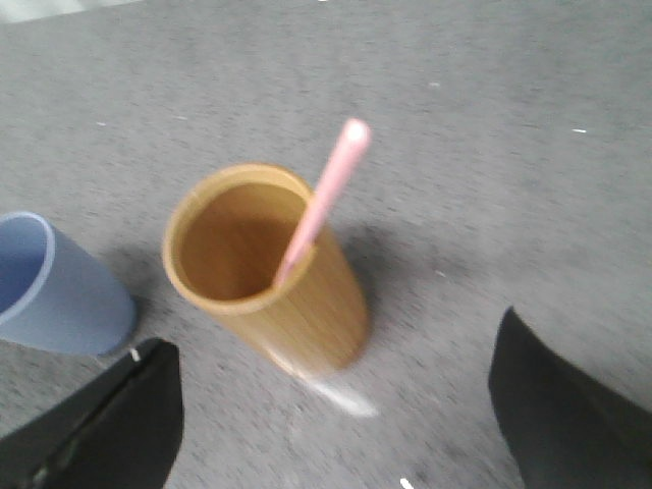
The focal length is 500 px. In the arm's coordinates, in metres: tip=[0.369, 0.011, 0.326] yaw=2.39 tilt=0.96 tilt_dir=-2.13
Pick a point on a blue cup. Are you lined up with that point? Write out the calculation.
Blue cup: pixel (64, 305)
Going straight down, the gripper lands at: (438, 481)
Error right in the picture ≈ -0.208 m
Error up in the picture ≈ 0.100 m
Picture right, in the arm's axes = (cos(yaw), sin(yaw)) = (cos(2.39), sin(2.39)) = (-0.731, 0.683)
Picture up, in the arm's axes = (-sin(yaw), cos(yaw)) = (-0.683, -0.731)
Move = error right * picture right + error up * picture up = -0.208 * (-0.731, 0.683) + 0.100 * (-0.683, -0.731) = (0.084, -0.215) m
Goal = tip + move = (0.369, 0.011) + (0.084, -0.215) = (0.453, -0.204) m
Length of the move = sqrt(0.084^2 + (-0.215)^2) = 0.231 m
Lined up (within 0.02 m)? 0.231 >= 0.02, so no
